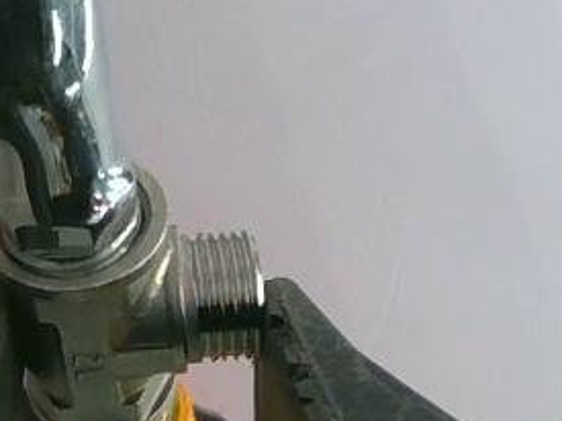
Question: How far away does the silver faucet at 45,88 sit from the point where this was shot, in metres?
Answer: 0.104 m, roughly.

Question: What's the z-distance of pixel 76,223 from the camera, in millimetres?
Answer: Around 115 mm.

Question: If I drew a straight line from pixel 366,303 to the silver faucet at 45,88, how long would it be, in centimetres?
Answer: 75.2 cm or so.

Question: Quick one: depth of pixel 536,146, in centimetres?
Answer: Depth: 85.8 cm.

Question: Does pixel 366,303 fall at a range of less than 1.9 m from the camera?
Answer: yes

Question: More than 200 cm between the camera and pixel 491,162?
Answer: no

